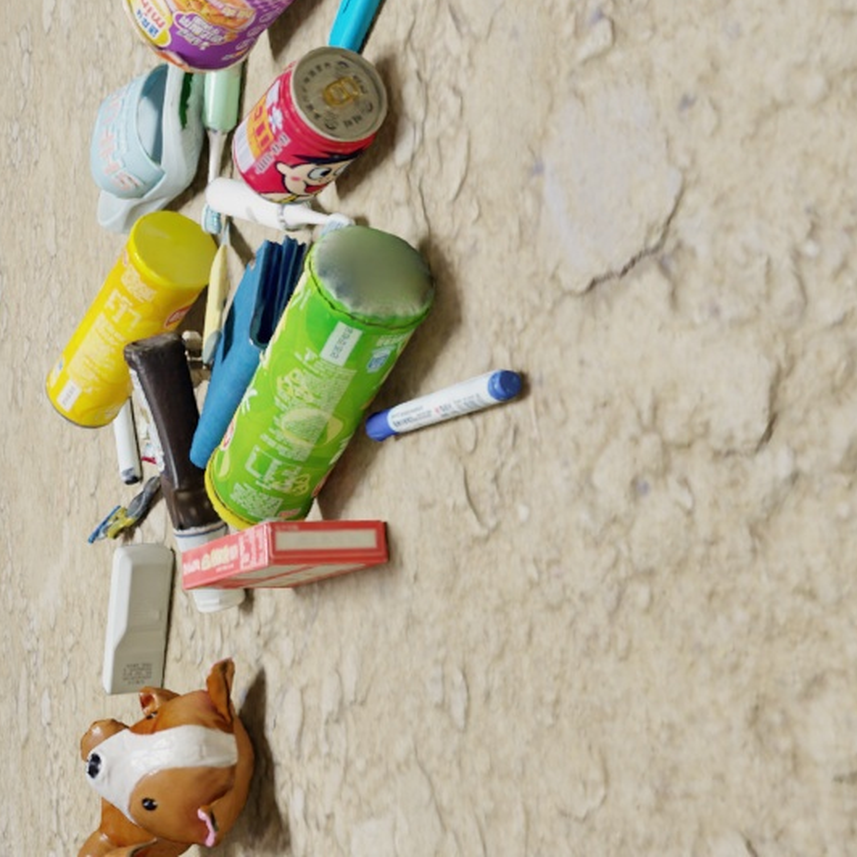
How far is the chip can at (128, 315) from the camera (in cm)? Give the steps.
Edge pixels: (192, 218), (75, 423)
True size parallel to the image plane ≈ 18.7 cm
Size in pixels = √((192 − 75)² + (423 − 218)²) = 236 px
Focal length ≈ 1480 px
Distance = focal length × true size ÷ size in pixels = 1480 × 18.7 ÷ 236 = 117.3 cm
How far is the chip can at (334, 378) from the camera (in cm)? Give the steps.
Edge pixels: (390, 232), (242, 529)
True size parallel to the image plane ≈ 19.1 cm
Size in pixels = √((390 − 242)² + (529 − 232)²) = 332 px
Distance = focal length × true size ÷ size in pixels = 1480 × 19.1 ÷ 332 = 85.1 cm
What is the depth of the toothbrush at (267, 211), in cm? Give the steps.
Edge pixels: (211, 181), (348, 225)
True size parallel to the image plane ≈ 9.5 cm
Size in pixels = √((348 − 211)² + (225 − 181)²) = 144 px
Distance = focal length × true size ÷ size in pixels = 1480 × 9.5 ÷ 144 = 97.6 cm
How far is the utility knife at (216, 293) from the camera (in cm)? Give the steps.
Edge pixels: (226, 221), (208, 364)
True size parallel to the image plane ≈ 9.8 cm
Size in pixels = √((226 − 208)² + (364 − 221)²) = 144 px
Distance = focal length × true size ÷ size in pixels = 1480 × 9.8 ÷ 144 = 100.7 cm
